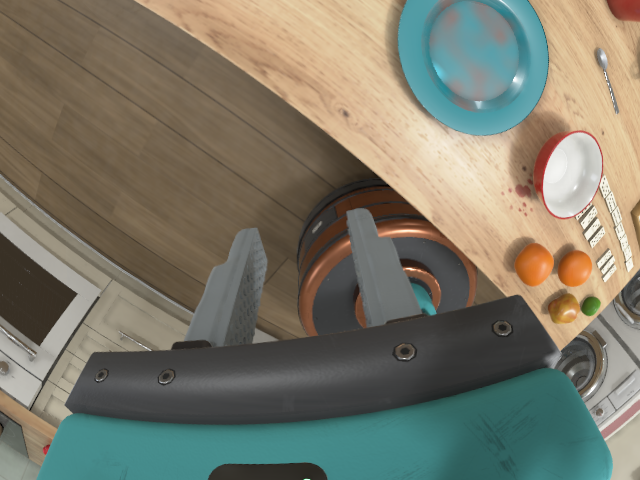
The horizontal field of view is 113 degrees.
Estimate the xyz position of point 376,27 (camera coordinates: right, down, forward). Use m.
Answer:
(0.071, -0.267, 0.342)

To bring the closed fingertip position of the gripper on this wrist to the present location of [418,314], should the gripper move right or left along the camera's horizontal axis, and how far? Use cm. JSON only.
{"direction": "right", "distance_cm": 3.3}

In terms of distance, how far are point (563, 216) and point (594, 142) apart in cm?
13.3

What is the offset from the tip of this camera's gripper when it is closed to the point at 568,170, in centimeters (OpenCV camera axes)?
(43.4, -11.8, 28.0)

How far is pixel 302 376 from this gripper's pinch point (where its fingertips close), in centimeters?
9.9

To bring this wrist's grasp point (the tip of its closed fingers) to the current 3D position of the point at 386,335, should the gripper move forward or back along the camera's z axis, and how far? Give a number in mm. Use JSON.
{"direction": "back", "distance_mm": 90}

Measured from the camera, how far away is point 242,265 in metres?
0.121

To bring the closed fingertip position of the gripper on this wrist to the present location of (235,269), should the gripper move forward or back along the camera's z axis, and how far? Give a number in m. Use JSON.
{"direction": "back", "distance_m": 0.034}

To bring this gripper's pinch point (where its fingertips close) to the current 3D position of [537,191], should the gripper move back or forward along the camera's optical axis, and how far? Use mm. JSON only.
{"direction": "forward", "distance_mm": 264}

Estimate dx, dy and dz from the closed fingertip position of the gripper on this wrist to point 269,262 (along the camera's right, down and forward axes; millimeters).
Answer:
(-211, 99, 1229)

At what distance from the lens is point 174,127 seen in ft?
3.535

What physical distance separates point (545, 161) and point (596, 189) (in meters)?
0.143

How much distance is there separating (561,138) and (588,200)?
142 mm

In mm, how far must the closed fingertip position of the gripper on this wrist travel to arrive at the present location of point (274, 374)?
98

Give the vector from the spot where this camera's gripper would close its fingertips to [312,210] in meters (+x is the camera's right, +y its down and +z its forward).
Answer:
(-0.021, -0.108, 1.043)

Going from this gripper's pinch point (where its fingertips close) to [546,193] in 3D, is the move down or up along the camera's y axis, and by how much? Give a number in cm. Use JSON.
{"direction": "up", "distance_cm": 7.6}

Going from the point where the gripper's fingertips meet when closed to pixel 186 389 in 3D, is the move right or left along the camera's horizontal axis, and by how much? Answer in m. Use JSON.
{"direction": "left", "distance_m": 0.020}

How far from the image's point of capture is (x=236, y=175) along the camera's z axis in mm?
1187

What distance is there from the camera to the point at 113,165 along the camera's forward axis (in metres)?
1.122

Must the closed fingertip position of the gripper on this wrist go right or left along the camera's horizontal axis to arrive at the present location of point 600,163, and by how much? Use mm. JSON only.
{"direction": "right", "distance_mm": 465}
